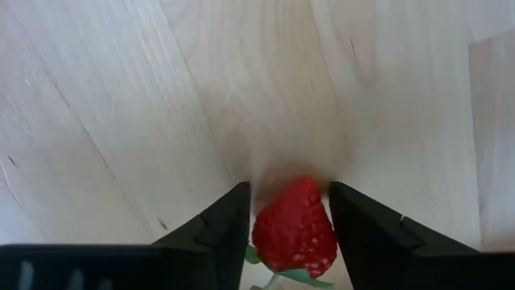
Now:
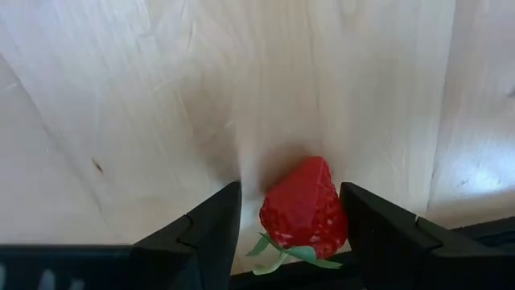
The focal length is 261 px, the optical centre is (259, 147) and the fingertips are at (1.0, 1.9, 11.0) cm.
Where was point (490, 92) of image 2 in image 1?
out of view
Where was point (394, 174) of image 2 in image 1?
[435, 208]
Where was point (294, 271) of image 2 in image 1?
out of view
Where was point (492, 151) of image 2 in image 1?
out of view
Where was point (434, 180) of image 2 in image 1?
[483, 216]
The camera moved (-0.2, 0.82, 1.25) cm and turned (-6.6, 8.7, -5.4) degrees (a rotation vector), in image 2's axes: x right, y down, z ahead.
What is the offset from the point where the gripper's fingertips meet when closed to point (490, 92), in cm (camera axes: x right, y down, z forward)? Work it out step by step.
Match in image 1: out of view, so can't triangulate
Estimated depth ≈ 9.7 cm
Right of the camera = (x − centre x) × depth / focal length = (490 − 259) × 9.7 / 261 = 8.6 cm
Down from the camera = (y − centre y) × depth / focal length = (92 − 147) × 9.7 / 261 = -2.0 cm
Offset = (right, down, depth) − fingertips = (8.6, -2.0, 9.7) − (1.0, 1.9, 11.0) = (7.6, -3.9, -1.3) cm
Between the fingers? no
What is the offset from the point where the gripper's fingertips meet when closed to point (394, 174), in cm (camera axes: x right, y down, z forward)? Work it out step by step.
Match in image 1: (435, 208)
Lens distortion: small
Corrected for the turn = (435, 208) rotated by (6.6, -8.7, 5.4) degrees = (375, 186)
Disparity in x = 375 − 394 = -19 px
Pixels from centre = 375 − 259 = 116 px
Depth = (focal length × move right − pixels from centre × move ahead) / disparity = (261 × (-0.2) − 116 × 1.25) / (-19) = (-52.2 − 145) / (-19) = -197.2 / (-19) = 10.4 cm
Right of the camera = (x − centre x) × depth / focal length = (394 − 259) × 10.4 / 261 = 5.4 cm
Down from the camera = (y − centre y) × depth / focal length = (174 − 147) × 10.4 / 261 = 1.1 cm
Offset = (right, down, depth) − fingertips = (5.4, 1.1, 10.4) − (1.0, 1.9, 11.0) = (4.4, -0.8, -0.6) cm
Between the fingers? maybe
